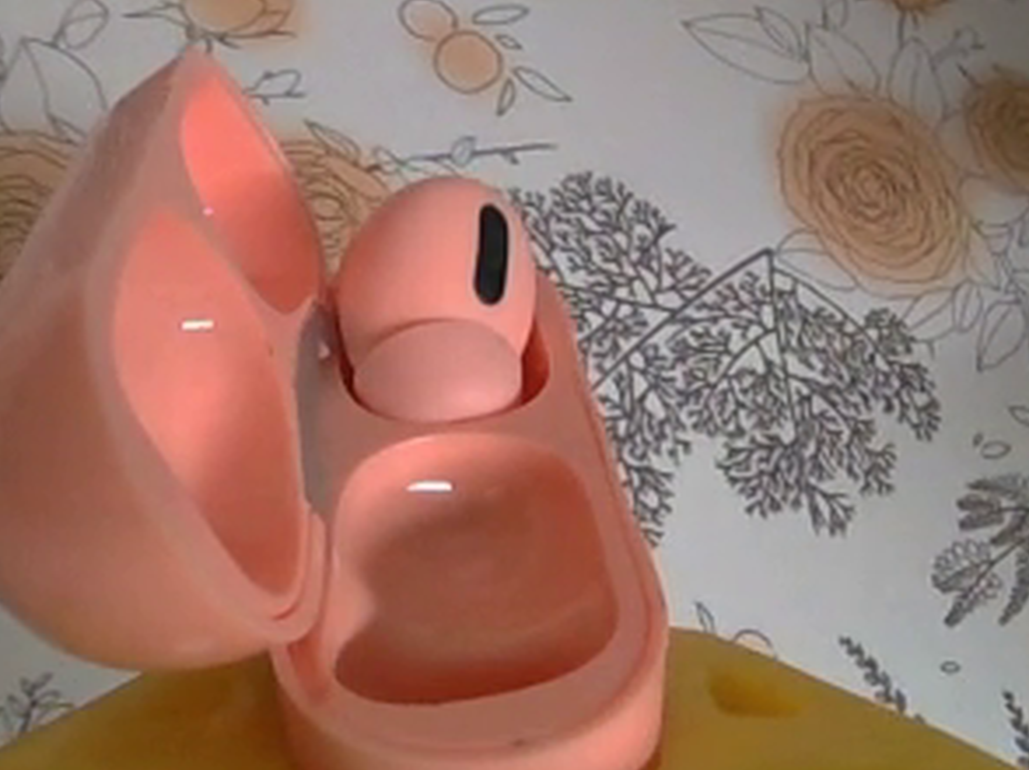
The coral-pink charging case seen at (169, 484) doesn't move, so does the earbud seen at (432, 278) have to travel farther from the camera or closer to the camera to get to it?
Closer
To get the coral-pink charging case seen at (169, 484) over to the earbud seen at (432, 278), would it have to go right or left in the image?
Right
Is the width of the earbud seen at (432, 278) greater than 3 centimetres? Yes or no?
No
